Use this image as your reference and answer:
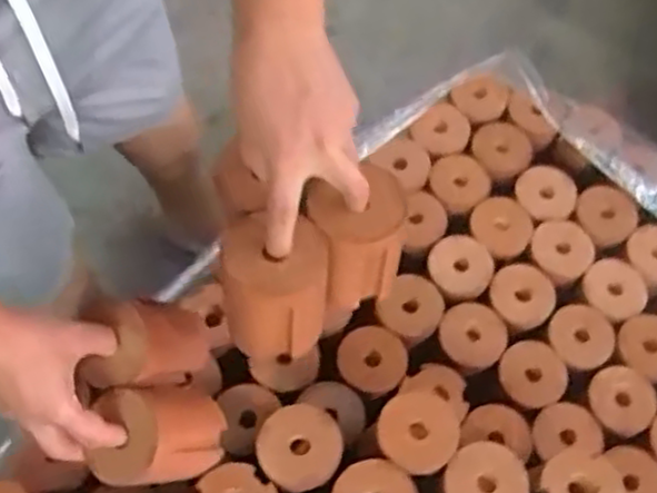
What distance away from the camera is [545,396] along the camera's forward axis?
0.818 metres

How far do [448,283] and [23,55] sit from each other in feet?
1.606

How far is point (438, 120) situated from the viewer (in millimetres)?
973

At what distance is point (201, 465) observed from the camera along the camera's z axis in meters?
0.661

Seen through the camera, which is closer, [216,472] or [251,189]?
[251,189]

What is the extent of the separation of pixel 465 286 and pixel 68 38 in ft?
1.581

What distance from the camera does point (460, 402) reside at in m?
0.819

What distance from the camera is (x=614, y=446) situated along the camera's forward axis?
2.608ft

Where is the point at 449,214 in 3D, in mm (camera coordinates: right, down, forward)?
(150, -37, 931)

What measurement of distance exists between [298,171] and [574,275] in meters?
0.485

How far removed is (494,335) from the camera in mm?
849

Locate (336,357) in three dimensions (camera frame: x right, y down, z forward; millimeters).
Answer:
(11, 124, 835)

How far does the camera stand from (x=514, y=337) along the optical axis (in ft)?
2.794

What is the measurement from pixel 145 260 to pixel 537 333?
0.643m

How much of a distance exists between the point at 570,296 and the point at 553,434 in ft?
0.558

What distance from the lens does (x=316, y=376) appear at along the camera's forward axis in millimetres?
838

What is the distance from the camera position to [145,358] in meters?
0.633

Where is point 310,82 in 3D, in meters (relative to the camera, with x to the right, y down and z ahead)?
(-0.010, -0.108, 0.527)

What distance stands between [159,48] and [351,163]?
42.1 cm
